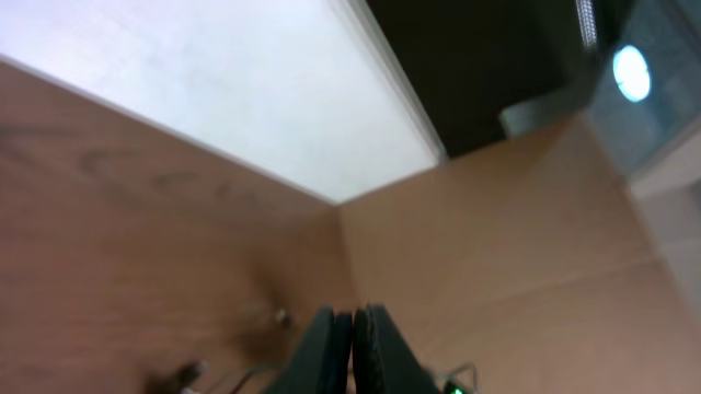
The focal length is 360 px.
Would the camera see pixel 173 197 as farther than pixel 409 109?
No

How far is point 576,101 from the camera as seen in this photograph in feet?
3.13

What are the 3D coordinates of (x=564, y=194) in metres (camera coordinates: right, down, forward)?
(0.543, -0.008, 0.908)

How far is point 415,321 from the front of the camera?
1.00 metres

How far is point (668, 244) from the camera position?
261.7 cm

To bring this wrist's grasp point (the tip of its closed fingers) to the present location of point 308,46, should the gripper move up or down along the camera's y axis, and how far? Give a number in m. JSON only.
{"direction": "up", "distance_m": 0.248}

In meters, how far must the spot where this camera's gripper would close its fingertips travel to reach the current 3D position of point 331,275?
0.92

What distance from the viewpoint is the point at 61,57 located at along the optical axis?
1.375 ft

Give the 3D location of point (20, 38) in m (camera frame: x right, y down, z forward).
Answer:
(-0.364, -0.173, 0.386)

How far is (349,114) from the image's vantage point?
2.292 feet

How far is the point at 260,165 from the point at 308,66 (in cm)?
32.7

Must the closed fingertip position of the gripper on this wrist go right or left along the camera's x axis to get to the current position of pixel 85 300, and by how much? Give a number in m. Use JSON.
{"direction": "left", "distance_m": 0.305}

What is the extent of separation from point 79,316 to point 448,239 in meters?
0.85

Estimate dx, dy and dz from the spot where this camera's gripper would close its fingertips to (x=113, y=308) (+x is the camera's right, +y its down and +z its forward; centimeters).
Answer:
(-29.0, 10.1, 33.3)

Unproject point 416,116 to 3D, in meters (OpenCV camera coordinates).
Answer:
(0.140, -0.178, 0.784)

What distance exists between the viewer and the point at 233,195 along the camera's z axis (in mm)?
720

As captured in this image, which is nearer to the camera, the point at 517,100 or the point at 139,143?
the point at 139,143

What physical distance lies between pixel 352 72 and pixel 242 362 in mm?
512

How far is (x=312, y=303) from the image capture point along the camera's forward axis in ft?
2.81

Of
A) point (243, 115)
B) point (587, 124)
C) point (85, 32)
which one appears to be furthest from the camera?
point (587, 124)

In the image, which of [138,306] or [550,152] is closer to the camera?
[138,306]

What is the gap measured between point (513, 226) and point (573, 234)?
5.50 inches

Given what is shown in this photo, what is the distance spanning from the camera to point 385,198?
3.708 ft

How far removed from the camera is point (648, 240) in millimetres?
814

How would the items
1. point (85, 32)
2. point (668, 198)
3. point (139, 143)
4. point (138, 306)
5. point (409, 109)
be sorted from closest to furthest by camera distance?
point (85, 32) → point (138, 306) → point (139, 143) → point (409, 109) → point (668, 198)

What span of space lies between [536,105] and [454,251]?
0.47 metres

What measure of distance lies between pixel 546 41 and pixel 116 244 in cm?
90.0
